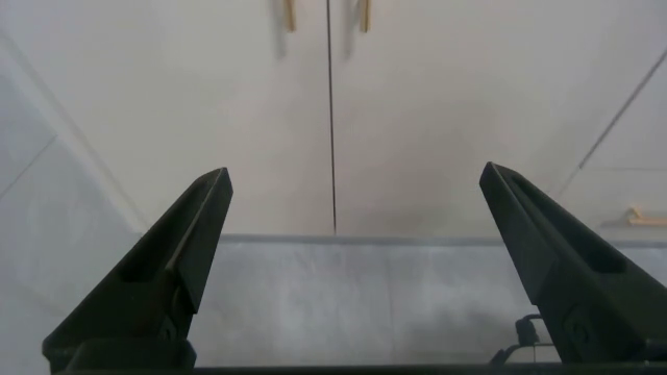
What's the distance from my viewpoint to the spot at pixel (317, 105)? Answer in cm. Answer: The camera is 51.0 cm from the spot at pixel (317, 105).
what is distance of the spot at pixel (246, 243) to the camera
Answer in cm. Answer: About 94.0 cm from the camera.
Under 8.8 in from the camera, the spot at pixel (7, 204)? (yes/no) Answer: no
